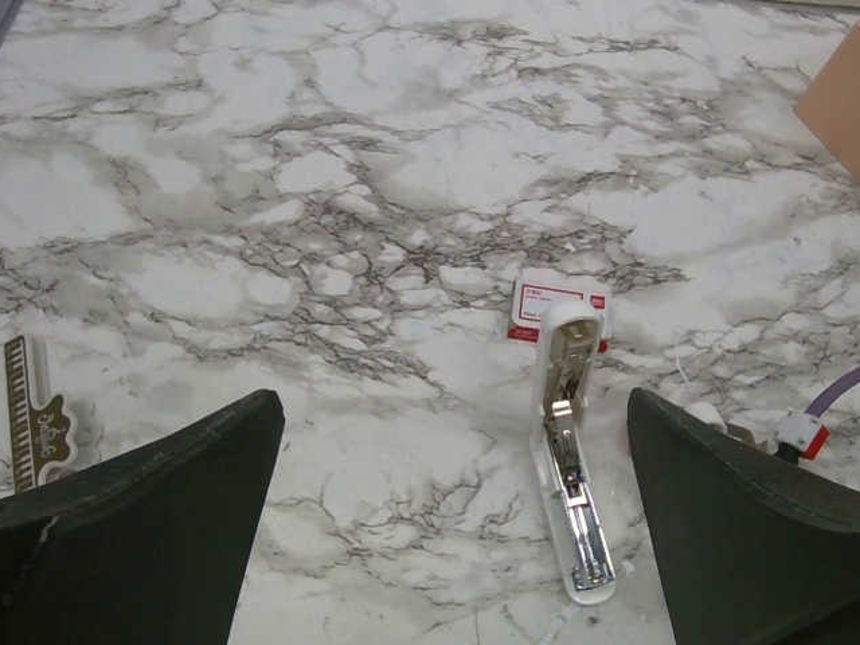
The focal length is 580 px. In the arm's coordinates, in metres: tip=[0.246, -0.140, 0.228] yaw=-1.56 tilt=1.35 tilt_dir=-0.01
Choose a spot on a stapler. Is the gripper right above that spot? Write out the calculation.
Stapler: at (573, 321)
Going straight down, the gripper lands at: (428, 529)
Gap right in the image ≈ 0.064 m
Gap up in the image ≈ 0.082 m
Image right, in the arm's axes = (cos(yaw), sin(yaw)) = (cos(-1.56), sin(-1.56)) = (0.011, -1.000)
Image up, in the arm's axes = (-sin(yaw), cos(yaw)) = (1.000, 0.011)
Move = gap right × image right + gap up × image up = 0.064 × (0.011, -1.000) + 0.082 × (1.000, 0.011) = (0.083, -0.063) m
Target = tip + move = (0.246, -0.140) + (0.083, -0.063) = (0.329, -0.203) m
Length of the move = √(0.083² + (-0.063)²) = 0.104 m
Lined up (within 0.02 m)? 0.104 ≥ 0.02, so no
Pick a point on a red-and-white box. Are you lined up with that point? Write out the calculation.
Red-and-white box: at (536, 292)
Going straight down, the gripper lands at: (428, 529)
Gap right in the image ≈ 0.067 m
Gap up in the image ≈ 0.151 m
Image right, in the arm's axes = (cos(yaw), sin(yaw)) = (cos(-1.56), sin(-1.56)) = (0.011, -1.000)
Image up, in the arm's axes = (-sin(yaw), cos(yaw)) = (1.000, 0.011)
Move = gap right × image right + gap up × image up = 0.067 × (0.011, -1.000) + 0.151 × (1.000, 0.011) = (0.152, -0.065) m
Target = tip + move = (0.246, -0.140) + (0.152, -0.065) = (0.398, -0.205) m
Length of the move = √(0.152² + (-0.065)²) = 0.165 m
Lined up (within 0.02 m)? 0.165 ≥ 0.02, so no
